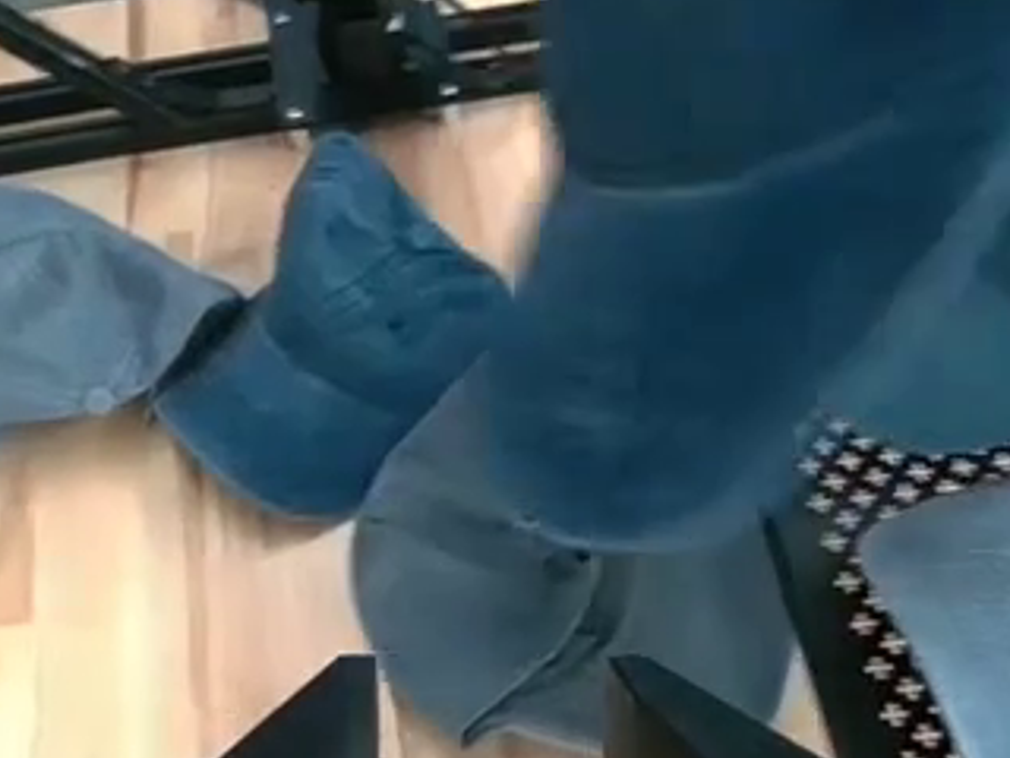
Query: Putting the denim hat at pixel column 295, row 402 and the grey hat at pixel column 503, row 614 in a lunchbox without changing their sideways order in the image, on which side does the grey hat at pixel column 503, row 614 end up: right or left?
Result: right
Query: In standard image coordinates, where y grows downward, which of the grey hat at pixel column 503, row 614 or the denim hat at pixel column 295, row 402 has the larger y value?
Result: the grey hat
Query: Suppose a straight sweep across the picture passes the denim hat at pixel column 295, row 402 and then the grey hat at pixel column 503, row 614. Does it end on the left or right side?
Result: right
